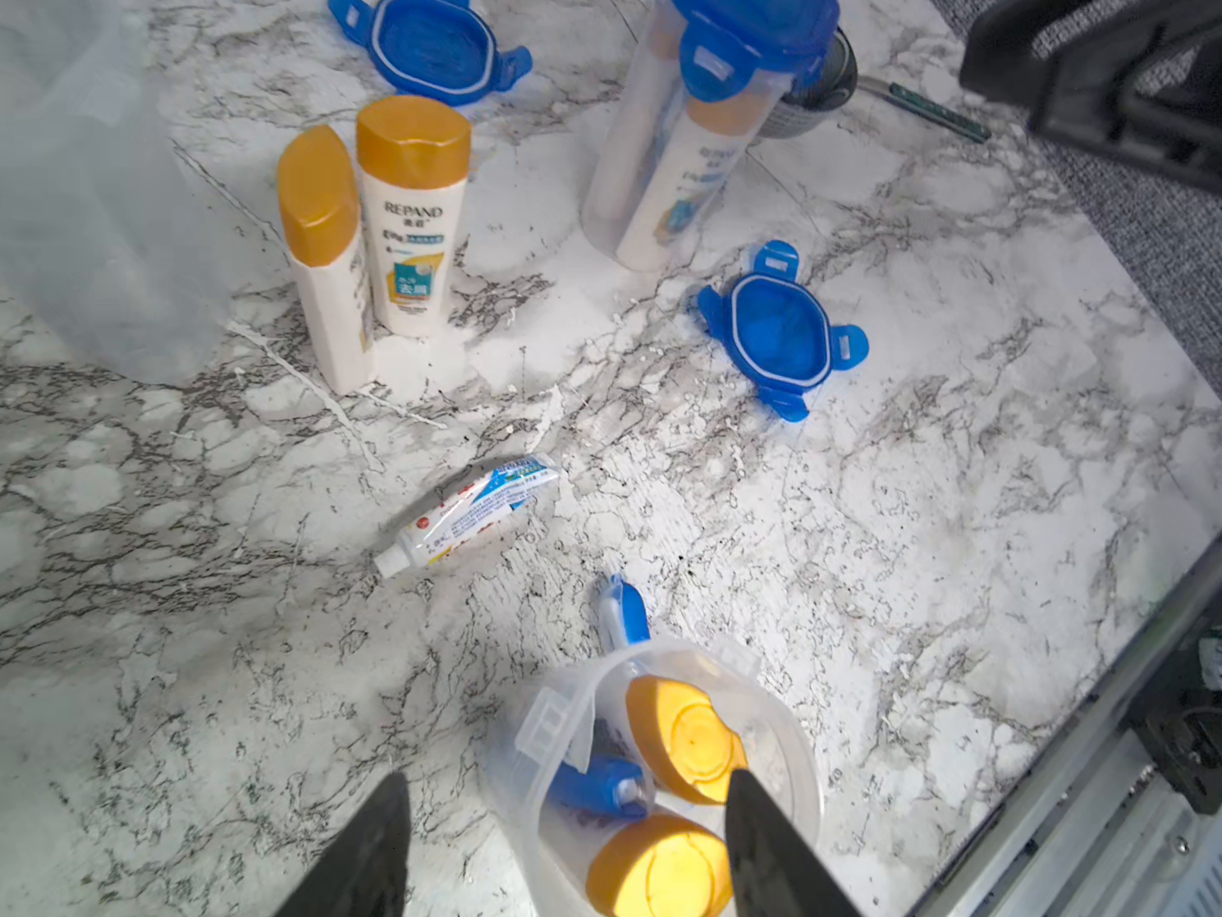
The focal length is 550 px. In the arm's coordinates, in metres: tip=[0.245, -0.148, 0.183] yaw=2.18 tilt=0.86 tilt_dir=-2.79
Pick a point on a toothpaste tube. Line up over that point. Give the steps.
Toothpaste tube: pixel (469, 517)
Spot straight below the gripper: (452, 736)
Offset right in the picture ≈ 0.002 m
Offset up in the picture ≈ 0.092 m
Picture right, in the arm's axes = (cos(yaw), sin(yaw)) = (cos(2.18), sin(2.18)) = (-0.572, 0.820)
Picture up, in the arm's axes = (-sin(yaw), cos(yaw)) = (-0.820, -0.572)
Move = offset right × picture right + offset up × picture up = 0.002 × (-0.572, 0.820) + 0.092 × (-0.820, -0.572) = (-0.077, -0.051) m
New position = tip + move = (0.245, -0.148) + (-0.077, -0.051) = (0.168, -0.199) m
Length of the move = √((-0.077)² + (-0.051)²) = 0.092 m
Lined up to begin with (within 0.02 m)? 0.092 ≥ 0.02, so no
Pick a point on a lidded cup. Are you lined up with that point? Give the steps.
Lidded cup: pixel (604, 205)
Spot straight below the gripper: (452, 736)
Offset right in the picture ≈ 0.068 m
Offset up in the picture ≈ 0.269 m
Picture right, in the arm's axes = (cos(yaw), sin(yaw)) = (cos(2.18), sin(2.18)) = (-0.572, 0.820)
Picture up, in the arm's axes = (-sin(yaw), cos(yaw)) = (-0.820, -0.572)
Move = offset right × picture right + offset up × picture up = 0.068 × (-0.572, 0.820) + 0.269 × (-0.820, -0.572) = (-0.259, -0.098) m
New position = tip + move = (0.245, -0.148) + (-0.259, -0.098) = (-0.014, -0.246) m
Length of the move = √((-0.259)² + (-0.098)²) = 0.277 m
Lined up (within 0.02 m)? 0.277 ≥ 0.02, so no
